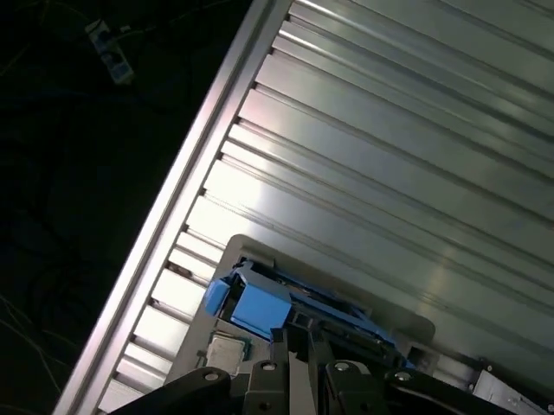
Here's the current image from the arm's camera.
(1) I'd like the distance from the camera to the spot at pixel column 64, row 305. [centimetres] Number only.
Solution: 112.4
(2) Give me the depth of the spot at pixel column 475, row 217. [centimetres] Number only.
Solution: 33.9
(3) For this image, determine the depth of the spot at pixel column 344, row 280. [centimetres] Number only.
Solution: 33.5
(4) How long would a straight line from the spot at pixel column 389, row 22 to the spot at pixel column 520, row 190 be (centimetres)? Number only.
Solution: 21.6
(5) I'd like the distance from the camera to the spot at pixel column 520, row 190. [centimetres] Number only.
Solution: 34.1
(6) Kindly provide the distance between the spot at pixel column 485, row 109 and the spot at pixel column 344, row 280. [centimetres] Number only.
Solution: 22.5
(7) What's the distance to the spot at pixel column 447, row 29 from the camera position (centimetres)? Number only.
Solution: 34.7
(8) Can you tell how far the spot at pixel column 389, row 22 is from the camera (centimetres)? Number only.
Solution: 34.7
